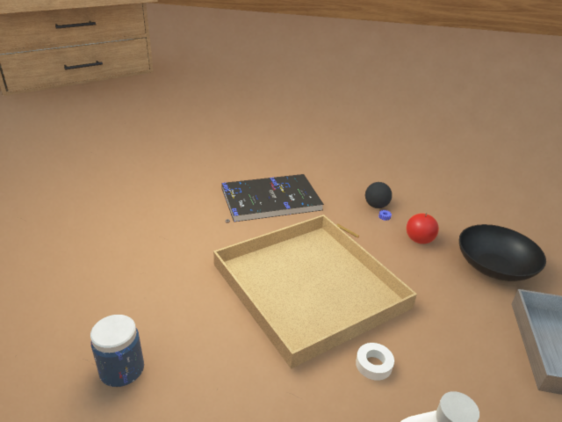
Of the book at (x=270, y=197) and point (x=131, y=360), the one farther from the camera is the book at (x=270, y=197).
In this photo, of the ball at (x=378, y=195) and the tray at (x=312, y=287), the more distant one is the ball.
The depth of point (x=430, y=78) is 207 cm.
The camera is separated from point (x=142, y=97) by 173 cm.
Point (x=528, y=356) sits 81 cm from the camera.
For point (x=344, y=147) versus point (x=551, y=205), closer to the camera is point (x=551, y=205).
